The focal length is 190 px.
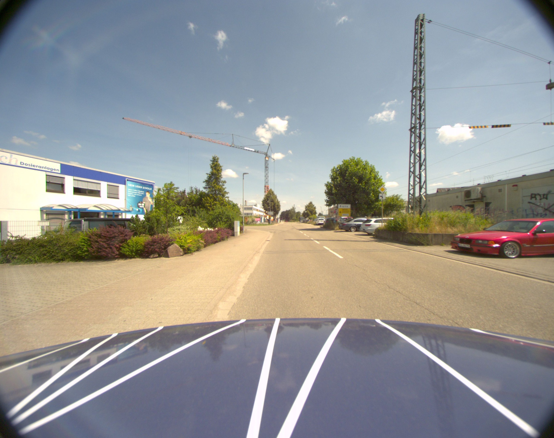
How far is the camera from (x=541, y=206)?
9.80 m

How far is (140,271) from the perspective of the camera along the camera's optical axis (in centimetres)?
651

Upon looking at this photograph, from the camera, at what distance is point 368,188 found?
22.8m

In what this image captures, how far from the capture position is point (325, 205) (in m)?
25.7

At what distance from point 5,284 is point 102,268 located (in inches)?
82.5

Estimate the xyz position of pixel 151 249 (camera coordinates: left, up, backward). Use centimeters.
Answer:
(520, -114, -800)

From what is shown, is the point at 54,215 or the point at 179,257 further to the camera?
the point at 54,215

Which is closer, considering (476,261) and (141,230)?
(476,261)

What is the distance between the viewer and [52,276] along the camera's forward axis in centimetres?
623

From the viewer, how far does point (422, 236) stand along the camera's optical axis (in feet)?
30.9

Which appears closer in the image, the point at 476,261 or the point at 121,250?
the point at 476,261

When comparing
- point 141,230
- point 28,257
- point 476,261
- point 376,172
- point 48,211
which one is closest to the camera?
point 476,261

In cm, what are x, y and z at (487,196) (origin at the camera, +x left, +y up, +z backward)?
(-1345, 162, -1252)

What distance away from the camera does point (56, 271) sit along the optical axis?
689 centimetres

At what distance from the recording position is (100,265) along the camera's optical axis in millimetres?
7664

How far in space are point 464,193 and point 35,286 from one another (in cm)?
2188

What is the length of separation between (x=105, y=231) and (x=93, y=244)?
657mm

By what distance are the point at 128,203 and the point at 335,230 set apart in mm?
22712

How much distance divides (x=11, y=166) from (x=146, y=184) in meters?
9.70

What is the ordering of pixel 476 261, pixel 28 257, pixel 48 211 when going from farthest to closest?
pixel 48 211 > pixel 28 257 > pixel 476 261

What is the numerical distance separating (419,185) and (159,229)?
53.9 ft

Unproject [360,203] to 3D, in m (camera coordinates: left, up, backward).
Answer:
(-9.99, 2.10, -23.65)

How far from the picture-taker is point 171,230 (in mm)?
13418
